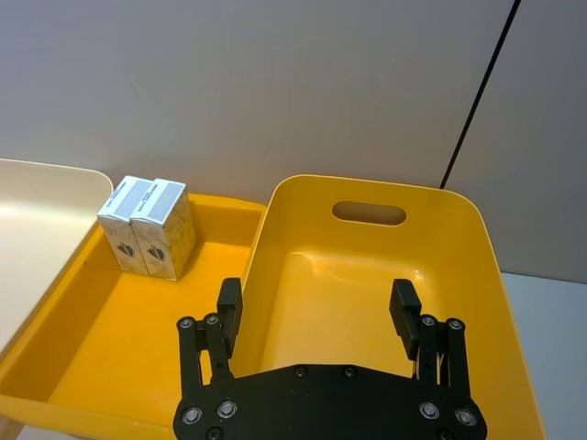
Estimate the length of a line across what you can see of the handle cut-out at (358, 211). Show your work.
Real size: about 8.1 cm
Opposite edges: (332, 209), (405, 217)
Size in the image = sqrt((405 - 332)^2 + (217 - 209)^2) = 73 px
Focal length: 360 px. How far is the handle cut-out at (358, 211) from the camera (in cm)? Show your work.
Distance from the camera = focal length * real size / size in the image = 360 * 8.1 / 73 = 39.9 cm
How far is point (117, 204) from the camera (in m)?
0.36
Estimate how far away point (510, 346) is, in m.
0.26
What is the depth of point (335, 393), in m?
0.11
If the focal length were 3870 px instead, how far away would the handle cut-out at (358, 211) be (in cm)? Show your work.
Distance from the camera = focal length * real size / size in the image = 3870 * 8.1 / 73 = 429.4 cm
